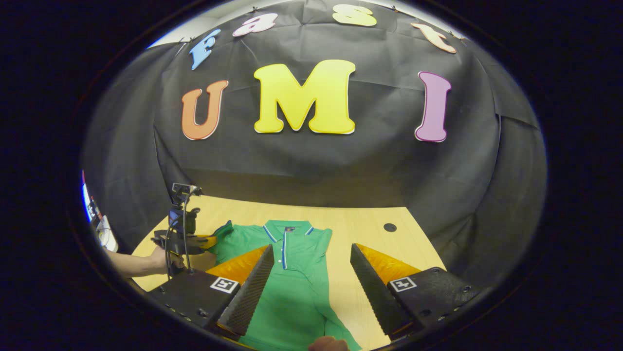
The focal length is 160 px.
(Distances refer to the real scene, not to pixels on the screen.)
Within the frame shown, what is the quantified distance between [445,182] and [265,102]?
0.805 m

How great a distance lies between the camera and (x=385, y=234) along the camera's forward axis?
0.482 meters

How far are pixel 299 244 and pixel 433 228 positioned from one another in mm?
674

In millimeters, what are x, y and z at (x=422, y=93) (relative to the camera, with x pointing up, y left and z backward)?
(343, -389, -363)

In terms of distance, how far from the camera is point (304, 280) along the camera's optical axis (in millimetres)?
325

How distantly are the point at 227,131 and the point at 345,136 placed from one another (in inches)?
17.94

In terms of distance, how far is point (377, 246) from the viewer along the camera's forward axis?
0.429 metres

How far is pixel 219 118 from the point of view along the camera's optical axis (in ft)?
1.658

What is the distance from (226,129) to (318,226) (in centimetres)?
55.8

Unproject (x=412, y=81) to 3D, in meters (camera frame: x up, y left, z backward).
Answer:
(0.390, -0.350, -0.355)

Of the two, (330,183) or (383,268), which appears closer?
(383,268)

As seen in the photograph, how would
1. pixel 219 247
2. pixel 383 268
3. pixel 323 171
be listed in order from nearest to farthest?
pixel 383 268, pixel 219 247, pixel 323 171

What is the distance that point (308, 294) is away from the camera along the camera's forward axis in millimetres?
278

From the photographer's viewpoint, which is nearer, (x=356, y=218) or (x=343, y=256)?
(x=343, y=256)

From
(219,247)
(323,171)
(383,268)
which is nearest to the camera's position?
(383,268)

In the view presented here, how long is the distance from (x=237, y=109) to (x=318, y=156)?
376 mm

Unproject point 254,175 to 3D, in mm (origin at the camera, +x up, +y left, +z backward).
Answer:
(20, 235, -596)

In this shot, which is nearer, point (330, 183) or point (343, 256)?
point (343, 256)

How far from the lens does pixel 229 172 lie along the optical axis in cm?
59.8

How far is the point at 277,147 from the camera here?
54.1 cm

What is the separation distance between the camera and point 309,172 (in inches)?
22.39

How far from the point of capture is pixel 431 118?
391mm

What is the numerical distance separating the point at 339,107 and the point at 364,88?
12.1 cm
